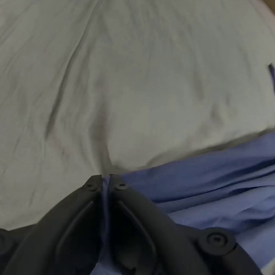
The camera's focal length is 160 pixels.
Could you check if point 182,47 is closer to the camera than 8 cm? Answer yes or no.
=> no
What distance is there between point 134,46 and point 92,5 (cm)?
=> 10.2 cm
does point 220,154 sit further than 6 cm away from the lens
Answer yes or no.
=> yes
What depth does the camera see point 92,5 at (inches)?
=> 6.3 in
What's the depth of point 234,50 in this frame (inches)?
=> 7.0 in
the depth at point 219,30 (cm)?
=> 18.4 cm
